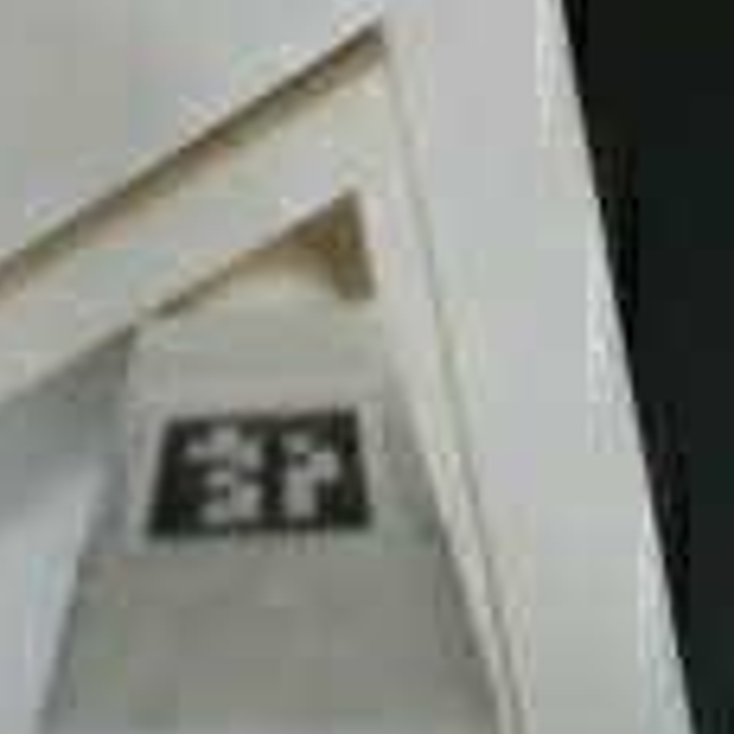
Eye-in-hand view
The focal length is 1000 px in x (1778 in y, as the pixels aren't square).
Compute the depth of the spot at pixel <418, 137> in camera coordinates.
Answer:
About 12.3 cm
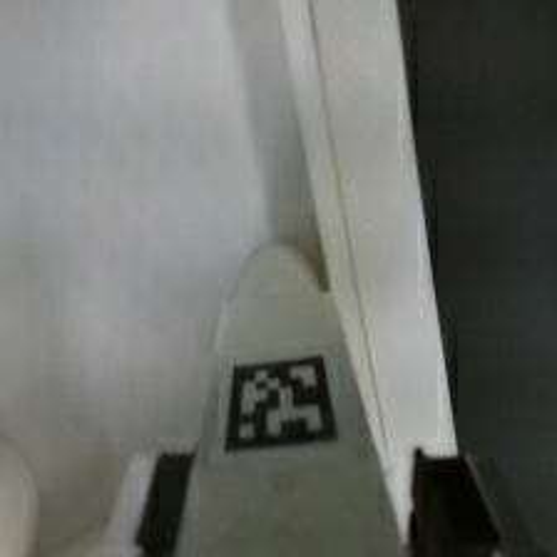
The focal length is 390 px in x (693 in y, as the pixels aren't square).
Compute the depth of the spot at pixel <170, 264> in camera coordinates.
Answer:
About 13.8 cm
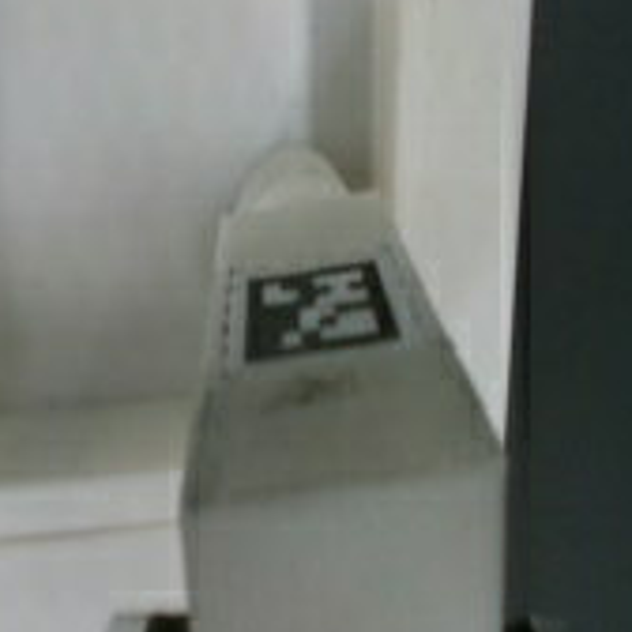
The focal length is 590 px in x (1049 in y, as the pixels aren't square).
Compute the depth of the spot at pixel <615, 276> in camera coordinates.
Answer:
About 16.8 cm
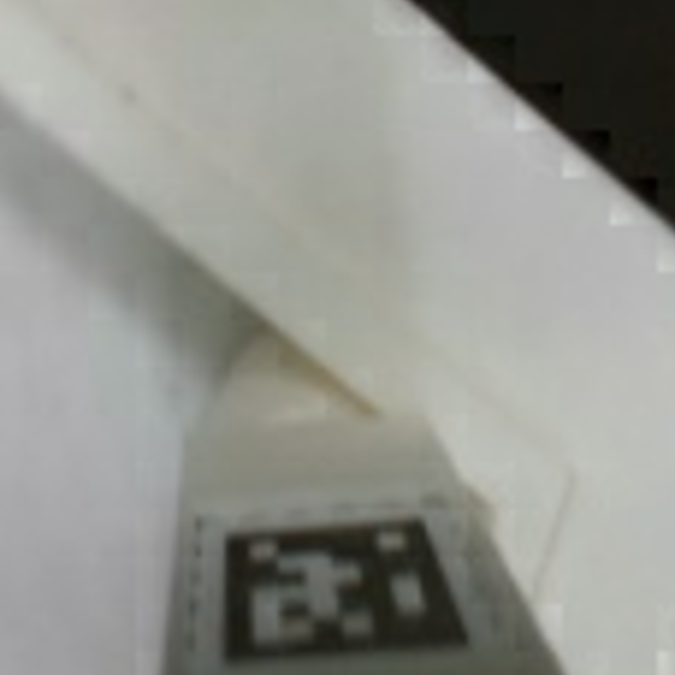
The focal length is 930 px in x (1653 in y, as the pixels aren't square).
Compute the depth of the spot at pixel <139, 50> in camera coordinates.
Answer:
About 11.2 cm
